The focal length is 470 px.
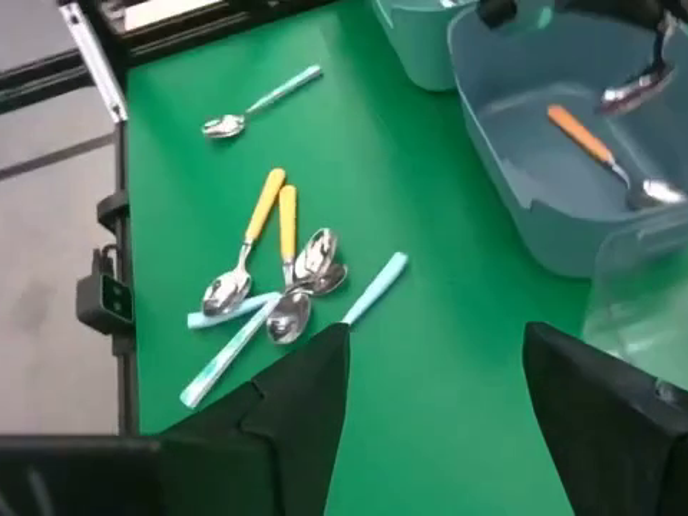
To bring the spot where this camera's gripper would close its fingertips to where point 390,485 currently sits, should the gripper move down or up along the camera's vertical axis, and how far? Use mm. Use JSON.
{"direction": "down", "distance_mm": 153}

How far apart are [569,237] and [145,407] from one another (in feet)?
1.257

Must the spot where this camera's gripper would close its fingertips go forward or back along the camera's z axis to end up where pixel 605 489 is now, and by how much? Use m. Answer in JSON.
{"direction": "back", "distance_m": 0.038}

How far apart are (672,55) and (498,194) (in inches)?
7.54

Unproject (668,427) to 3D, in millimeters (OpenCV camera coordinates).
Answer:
(42, 22, 56)

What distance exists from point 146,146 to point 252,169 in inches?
6.34

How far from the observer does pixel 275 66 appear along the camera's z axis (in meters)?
0.653

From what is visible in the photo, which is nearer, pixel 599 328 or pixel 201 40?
pixel 599 328

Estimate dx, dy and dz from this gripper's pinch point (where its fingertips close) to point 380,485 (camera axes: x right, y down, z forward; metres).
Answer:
(0.007, 0.153, 0.242)

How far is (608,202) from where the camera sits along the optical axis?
16.75 inches

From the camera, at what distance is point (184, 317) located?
1.527ft

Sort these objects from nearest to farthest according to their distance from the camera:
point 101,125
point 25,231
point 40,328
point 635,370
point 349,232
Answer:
point 635,370
point 349,232
point 40,328
point 25,231
point 101,125

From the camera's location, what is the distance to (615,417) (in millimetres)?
66

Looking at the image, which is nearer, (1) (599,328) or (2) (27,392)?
(1) (599,328)

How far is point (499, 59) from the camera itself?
0.478 metres

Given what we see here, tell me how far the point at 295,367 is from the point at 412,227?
396 millimetres

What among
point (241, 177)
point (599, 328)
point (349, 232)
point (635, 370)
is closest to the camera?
point (635, 370)

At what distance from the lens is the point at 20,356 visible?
4.947 ft

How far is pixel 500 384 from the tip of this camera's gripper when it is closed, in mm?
292

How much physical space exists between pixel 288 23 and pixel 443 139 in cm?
34.4

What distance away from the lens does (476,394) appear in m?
0.366

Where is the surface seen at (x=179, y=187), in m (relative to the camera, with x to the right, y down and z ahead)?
(-0.190, -0.083, 0.564)

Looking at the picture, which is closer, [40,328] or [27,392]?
[27,392]

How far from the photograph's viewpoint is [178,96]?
2.167 ft

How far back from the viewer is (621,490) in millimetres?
65

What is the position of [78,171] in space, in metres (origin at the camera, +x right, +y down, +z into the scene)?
(-1.045, -0.343, 1.942)

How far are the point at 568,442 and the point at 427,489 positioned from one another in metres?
0.295
